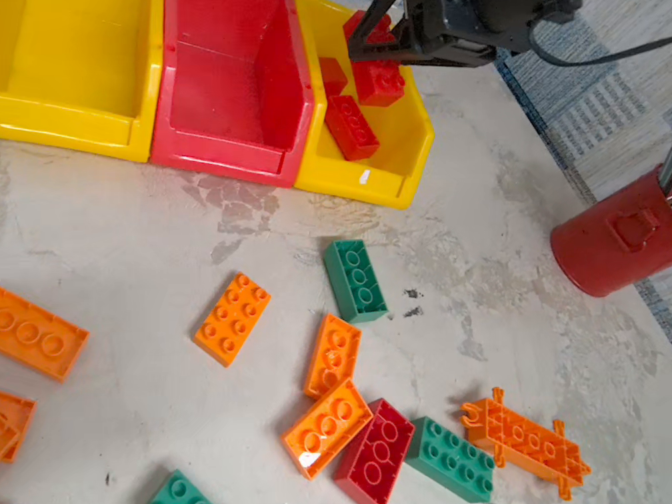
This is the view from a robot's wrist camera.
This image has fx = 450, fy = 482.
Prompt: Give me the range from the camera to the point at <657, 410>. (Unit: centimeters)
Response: About 53.9 cm.

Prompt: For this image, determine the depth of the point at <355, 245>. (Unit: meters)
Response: About 0.398 m.

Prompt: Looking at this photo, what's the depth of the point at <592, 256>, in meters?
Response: About 0.551 m.

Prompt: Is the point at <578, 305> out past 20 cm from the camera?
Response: Yes.

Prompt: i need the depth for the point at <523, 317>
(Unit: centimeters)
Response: About 50.3 cm.

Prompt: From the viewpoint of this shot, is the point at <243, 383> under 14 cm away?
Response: No.

